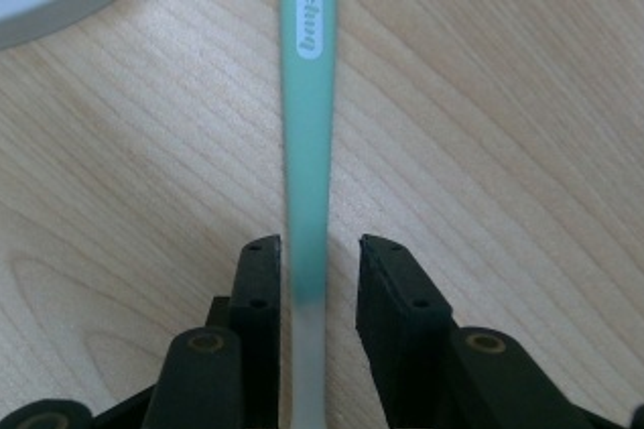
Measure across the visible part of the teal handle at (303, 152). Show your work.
Actual span ≈ 1.2 cm
Opposite edges: (285, 152), (330, 152)
Span in pixels = 330 − 285 = 45 px
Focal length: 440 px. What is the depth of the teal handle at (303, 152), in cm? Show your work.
Depth = focal length × actual span / span in pixels = 440 × 1.2 / 45 = 11.7 cm
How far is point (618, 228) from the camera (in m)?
0.128
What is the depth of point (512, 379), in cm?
6.2
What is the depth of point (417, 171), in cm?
12.4
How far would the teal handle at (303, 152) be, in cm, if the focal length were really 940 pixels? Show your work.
Depth = focal length × actual span / span in pixels = 940 × 1.2 / 45 = 25.1 cm
